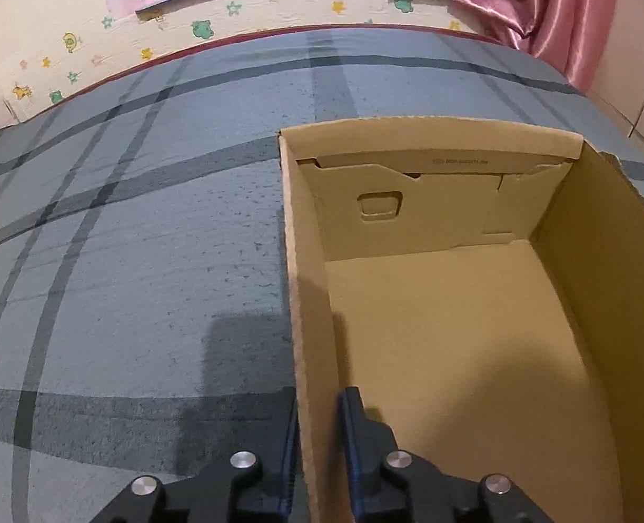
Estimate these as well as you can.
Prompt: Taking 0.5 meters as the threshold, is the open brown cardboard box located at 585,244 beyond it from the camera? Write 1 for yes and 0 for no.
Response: 0

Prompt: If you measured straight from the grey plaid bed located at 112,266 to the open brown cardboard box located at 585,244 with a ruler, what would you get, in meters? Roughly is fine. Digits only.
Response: 0.40

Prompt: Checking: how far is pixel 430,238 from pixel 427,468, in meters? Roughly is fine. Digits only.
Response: 0.19

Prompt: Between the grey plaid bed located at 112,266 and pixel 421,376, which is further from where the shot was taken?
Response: grey plaid bed located at 112,266

